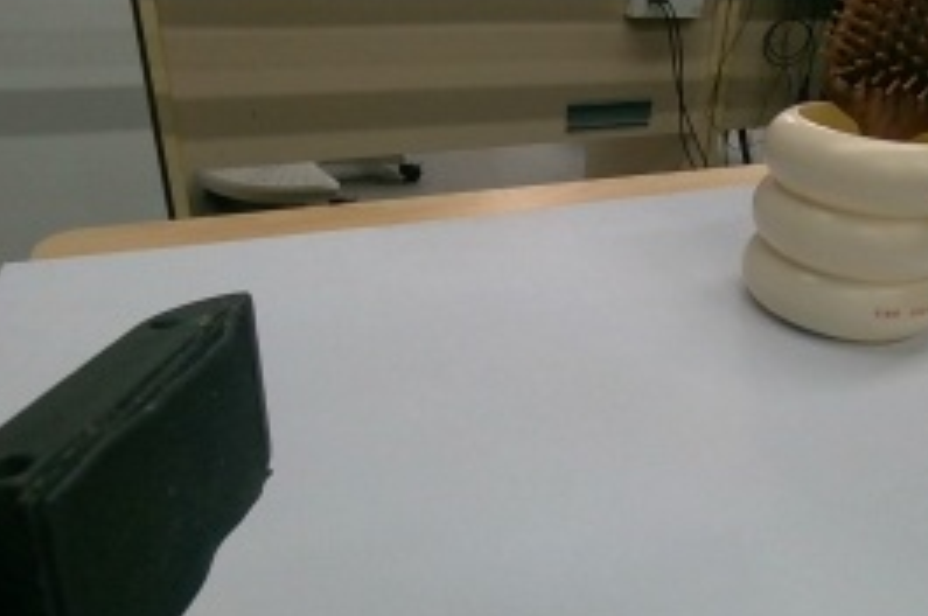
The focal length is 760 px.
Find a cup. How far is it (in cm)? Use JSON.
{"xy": [859, 225], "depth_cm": 34.4}
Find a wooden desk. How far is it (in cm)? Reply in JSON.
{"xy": [418, 64], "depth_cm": 147.7}
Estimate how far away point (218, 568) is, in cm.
22.8
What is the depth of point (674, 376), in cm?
33.7
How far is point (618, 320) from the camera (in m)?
0.380
